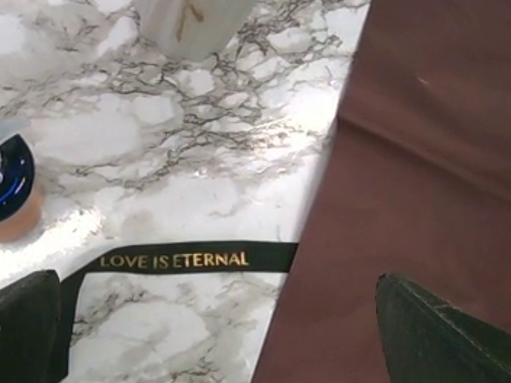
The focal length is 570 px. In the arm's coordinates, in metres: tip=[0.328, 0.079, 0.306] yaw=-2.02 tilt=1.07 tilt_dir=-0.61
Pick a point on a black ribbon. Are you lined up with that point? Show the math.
Black ribbon: pixel (187, 257)
Where the gripper would land if it went straight down: (121, 301)
Error right in the image: about 0.049 m
Error up in the image: about 0.034 m
Image right, in the arm's axes = (cos(yaw), sin(yaw)) = (cos(-2.02), sin(-2.02)) = (-0.434, -0.901)
Image up, in the arm's axes = (-sin(yaw), cos(yaw)) = (0.901, -0.434)
Move = error right * image right + error up * image up = 0.049 * (-0.434, -0.901) + 0.034 * (0.901, -0.434) = (0.009, -0.059) m
Target = tip + move = (0.328, 0.079) + (0.009, -0.059) = (0.337, 0.020) m
Length of the move = sqrt(0.009^2 + (-0.059)^2) = 0.060 m
Lined up (within 0.02 m)? 0.060 >= 0.02, so no
